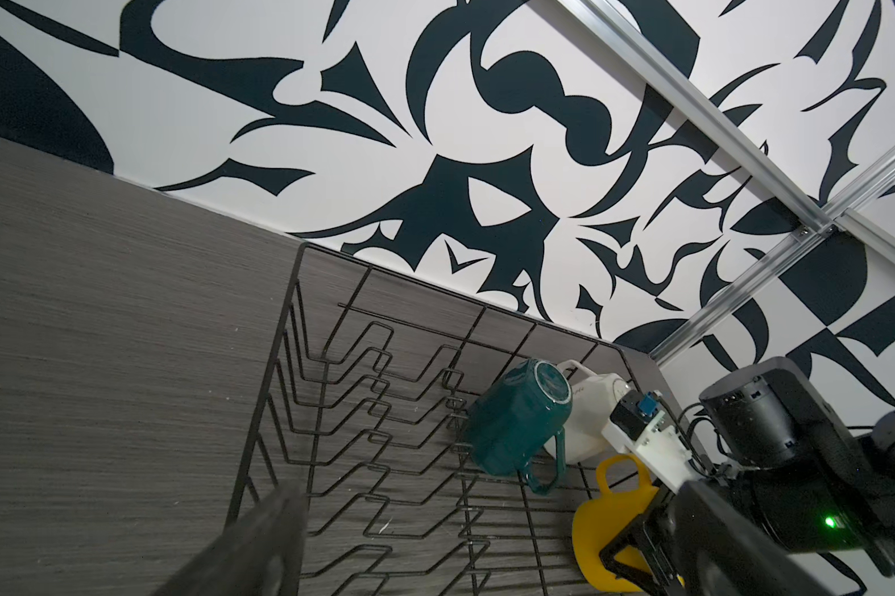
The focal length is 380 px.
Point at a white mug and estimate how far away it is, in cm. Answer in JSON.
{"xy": [599, 392], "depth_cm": 44.4}
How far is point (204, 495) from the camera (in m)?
0.29
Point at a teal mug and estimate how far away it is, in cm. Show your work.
Location: (519, 413)
Endpoints: (512, 472), (523, 361)
Size in pixels = √((523 - 512)² + (472 - 361)²) = 112 px
Physical size ≈ 11.5 cm
Distance from the camera = focal length · physical size / size in pixels = 380 · 11.5 / 112 = 39.0 cm
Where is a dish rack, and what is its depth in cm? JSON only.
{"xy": [439, 555], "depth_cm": 35.5}
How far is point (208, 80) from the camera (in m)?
0.41
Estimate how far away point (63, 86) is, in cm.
39.1
